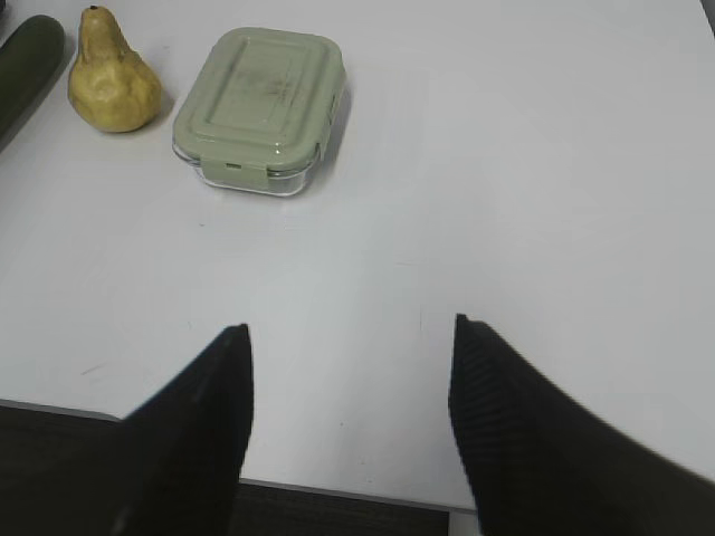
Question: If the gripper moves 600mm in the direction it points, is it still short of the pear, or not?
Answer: No.

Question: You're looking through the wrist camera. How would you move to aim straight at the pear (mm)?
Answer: 172mm left and 10mm up.

